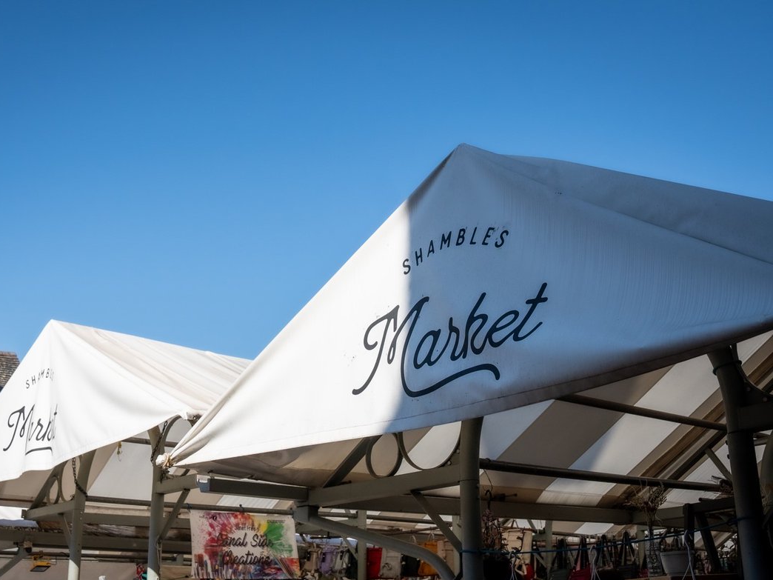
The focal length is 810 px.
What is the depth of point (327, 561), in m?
10.312
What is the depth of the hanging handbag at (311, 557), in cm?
1039.8
